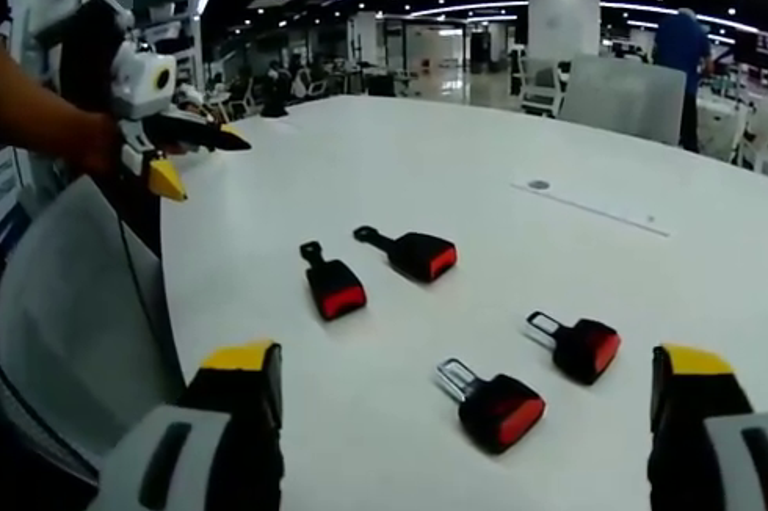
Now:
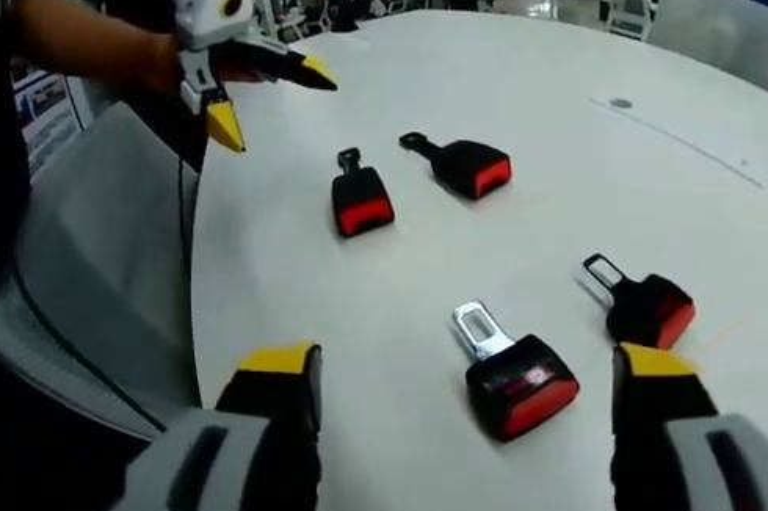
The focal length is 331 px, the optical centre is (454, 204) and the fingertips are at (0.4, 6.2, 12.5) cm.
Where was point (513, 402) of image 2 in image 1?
[501, 419]
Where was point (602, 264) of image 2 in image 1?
[541, 318]
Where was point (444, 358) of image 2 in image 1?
[434, 403]
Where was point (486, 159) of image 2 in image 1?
[436, 248]
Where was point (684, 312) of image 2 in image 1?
[611, 342]
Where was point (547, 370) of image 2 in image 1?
[521, 395]
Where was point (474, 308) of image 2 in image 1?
[452, 364]
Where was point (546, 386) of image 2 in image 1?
[522, 405]
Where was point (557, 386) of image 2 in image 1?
[530, 405]
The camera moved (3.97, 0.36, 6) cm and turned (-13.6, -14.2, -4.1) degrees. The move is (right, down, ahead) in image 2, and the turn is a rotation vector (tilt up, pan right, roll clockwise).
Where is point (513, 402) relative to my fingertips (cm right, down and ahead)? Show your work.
Match in image 1: (501, 419)
Lens distortion: too large to triangulate
Estimated depth: about 13.4 cm
Right of the camera: about 2.8 cm
Down from the camera: about 9.3 cm
From the fingertips = (right, down, depth) - fingertips = (2.8, 9.3, 13.4) - (0.4, 6.2, 12.5) = (2.4, 3.1, 0.9) cm
Between the fingers? no
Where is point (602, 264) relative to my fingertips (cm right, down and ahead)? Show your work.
Match in image 1: (541, 318)
Lens distortion: too large to triangulate
Estimated depth: about 21.9 cm
Right of the camera: about 10.6 cm
Down from the camera: about 4.3 cm
From the fingertips = (right, down, depth) - fingertips = (10.6, 4.3, 21.9) - (0.4, 6.2, 12.5) = (10.2, -1.9, 9.4) cm
Between the fingers? no
